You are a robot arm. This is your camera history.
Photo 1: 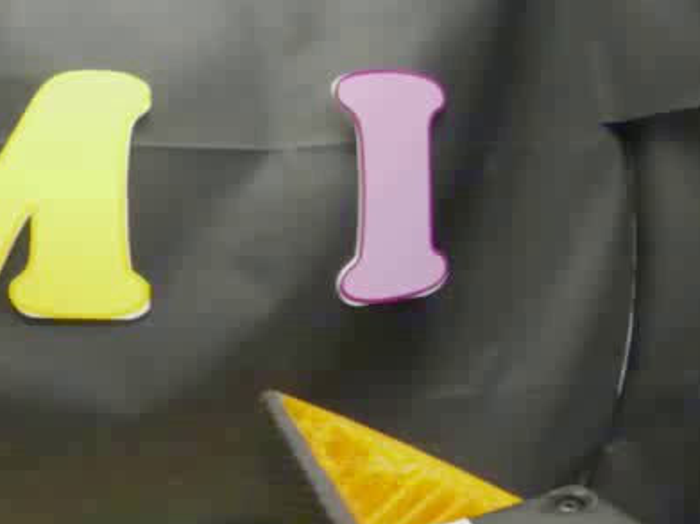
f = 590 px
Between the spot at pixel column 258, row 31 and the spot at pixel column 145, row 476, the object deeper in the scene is the spot at pixel column 258, row 31.
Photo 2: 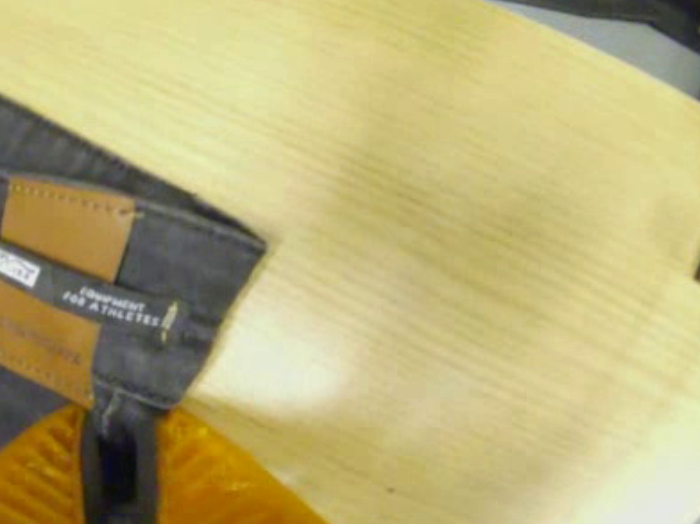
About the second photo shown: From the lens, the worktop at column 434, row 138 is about 14 cm away.
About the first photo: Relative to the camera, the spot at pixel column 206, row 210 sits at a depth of 69 cm.
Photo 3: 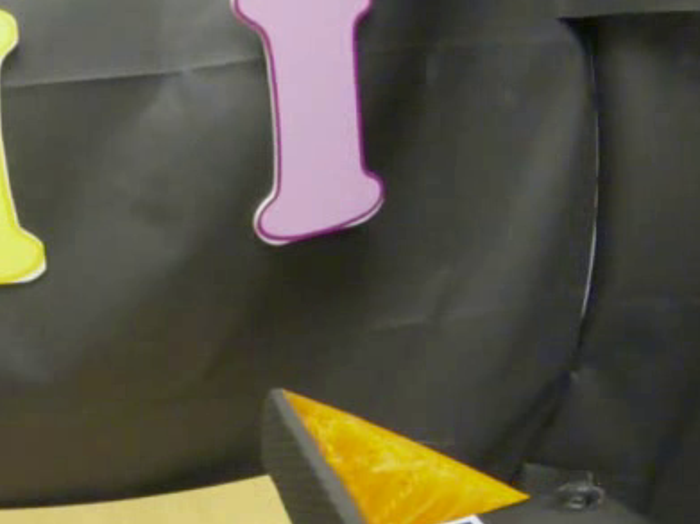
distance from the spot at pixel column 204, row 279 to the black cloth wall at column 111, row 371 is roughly 17 cm
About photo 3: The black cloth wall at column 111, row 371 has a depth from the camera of 64 cm.
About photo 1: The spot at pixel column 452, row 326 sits 82 cm from the camera.
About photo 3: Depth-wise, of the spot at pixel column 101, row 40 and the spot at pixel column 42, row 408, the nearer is the spot at pixel column 101, row 40.
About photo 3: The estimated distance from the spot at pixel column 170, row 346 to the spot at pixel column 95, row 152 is 28 cm.
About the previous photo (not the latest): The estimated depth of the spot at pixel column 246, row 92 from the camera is 14 cm.
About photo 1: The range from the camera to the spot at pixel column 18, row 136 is 59 cm.
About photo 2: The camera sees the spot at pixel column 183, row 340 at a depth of 14 cm.
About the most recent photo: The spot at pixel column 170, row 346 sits 66 cm from the camera.
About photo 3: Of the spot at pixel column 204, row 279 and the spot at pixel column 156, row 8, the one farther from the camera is the spot at pixel column 204, row 279.
